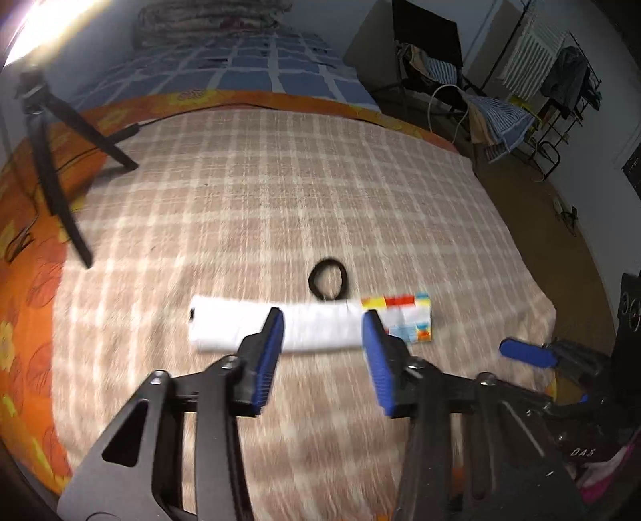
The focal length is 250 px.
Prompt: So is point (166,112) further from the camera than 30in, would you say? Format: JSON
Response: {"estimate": false}

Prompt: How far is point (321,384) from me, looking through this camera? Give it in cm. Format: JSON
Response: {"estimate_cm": 17.2}

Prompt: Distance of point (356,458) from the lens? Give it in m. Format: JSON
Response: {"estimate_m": 0.145}

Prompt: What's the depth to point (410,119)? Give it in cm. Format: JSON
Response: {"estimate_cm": 126.7}

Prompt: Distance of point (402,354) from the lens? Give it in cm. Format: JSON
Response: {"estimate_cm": 8.4}

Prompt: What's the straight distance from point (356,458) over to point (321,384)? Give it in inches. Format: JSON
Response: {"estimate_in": 2.9}

